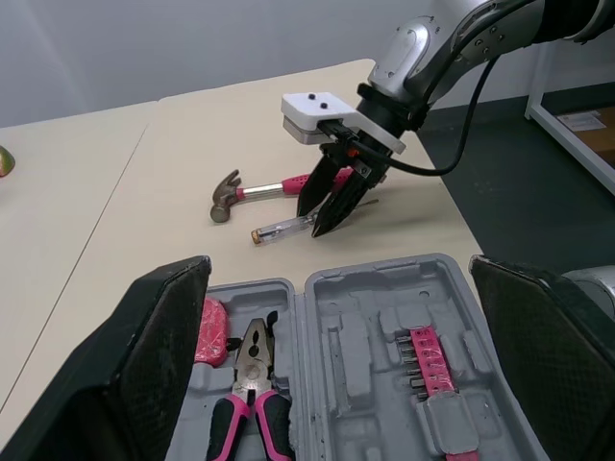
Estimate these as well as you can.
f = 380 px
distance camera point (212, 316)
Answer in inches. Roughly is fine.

Maybe 11 in.

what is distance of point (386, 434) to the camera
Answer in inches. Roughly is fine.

The depth is 8 in.

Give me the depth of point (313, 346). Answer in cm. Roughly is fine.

26 cm, roughly.

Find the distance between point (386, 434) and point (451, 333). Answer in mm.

Looks like 79 mm.

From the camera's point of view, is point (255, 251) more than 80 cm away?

No.

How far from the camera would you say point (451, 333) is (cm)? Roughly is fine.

That's 25 cm.

